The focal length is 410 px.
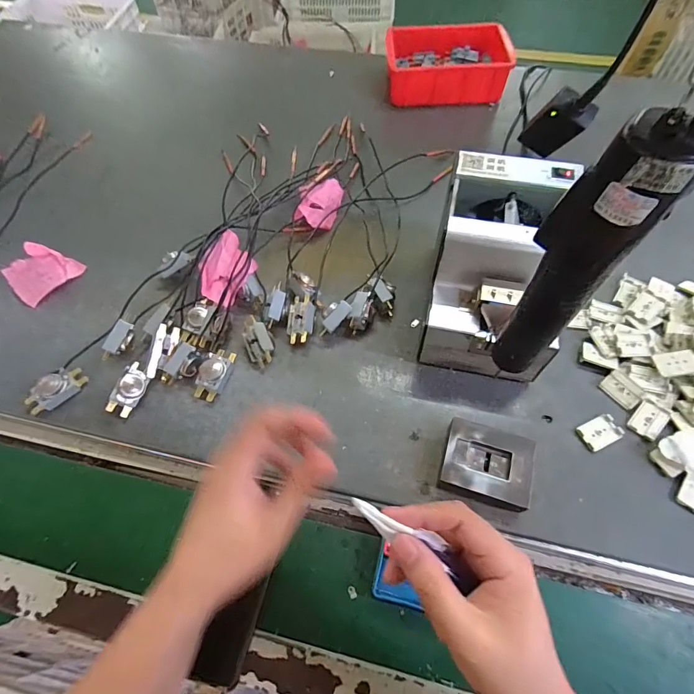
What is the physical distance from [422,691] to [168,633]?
0.226 metres

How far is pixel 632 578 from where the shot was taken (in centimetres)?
37.9

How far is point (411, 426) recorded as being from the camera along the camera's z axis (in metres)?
0.425

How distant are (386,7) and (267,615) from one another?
2.289 meters

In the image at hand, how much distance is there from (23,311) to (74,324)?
68 millimetres

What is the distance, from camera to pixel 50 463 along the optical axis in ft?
1.429

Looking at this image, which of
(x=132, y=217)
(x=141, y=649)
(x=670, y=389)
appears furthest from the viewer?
(x=132, y=217)

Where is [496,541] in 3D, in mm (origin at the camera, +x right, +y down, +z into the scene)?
(84, 110, 228)

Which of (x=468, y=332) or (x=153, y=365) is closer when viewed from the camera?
(x=468, y=332)

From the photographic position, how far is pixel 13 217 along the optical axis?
0.569 meters

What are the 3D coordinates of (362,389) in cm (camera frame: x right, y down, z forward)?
(1.7, 4.7, 44.6)

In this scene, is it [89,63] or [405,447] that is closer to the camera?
[405,447]

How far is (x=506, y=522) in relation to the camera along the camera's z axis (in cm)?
37.6

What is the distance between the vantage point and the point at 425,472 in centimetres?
40.0

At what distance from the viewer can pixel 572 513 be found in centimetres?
38.1

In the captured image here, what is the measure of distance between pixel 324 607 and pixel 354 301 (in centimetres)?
30.9

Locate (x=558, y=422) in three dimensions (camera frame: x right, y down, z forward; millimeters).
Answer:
(219, 78, 420)

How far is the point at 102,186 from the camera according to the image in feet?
2.114

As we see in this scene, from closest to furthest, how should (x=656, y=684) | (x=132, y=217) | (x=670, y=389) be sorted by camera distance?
(x=656, y=684) < (x=670, y=389) < (x=132, y=217)

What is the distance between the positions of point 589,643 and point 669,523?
134 mm

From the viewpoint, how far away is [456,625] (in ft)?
0.693

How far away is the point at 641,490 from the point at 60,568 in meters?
0.571

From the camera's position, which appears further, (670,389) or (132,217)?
(132,217)
